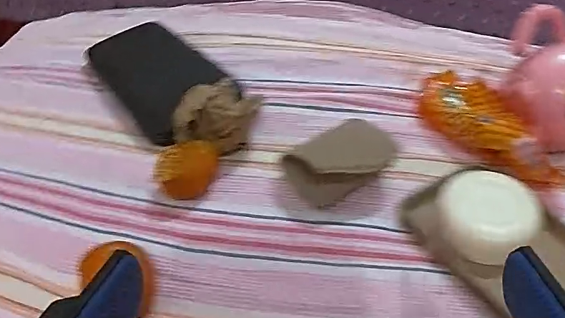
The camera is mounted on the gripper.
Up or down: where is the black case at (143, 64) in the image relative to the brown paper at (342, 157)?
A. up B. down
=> A
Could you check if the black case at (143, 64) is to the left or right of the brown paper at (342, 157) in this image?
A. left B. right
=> A
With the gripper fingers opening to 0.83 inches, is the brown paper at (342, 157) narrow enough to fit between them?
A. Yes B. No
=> B
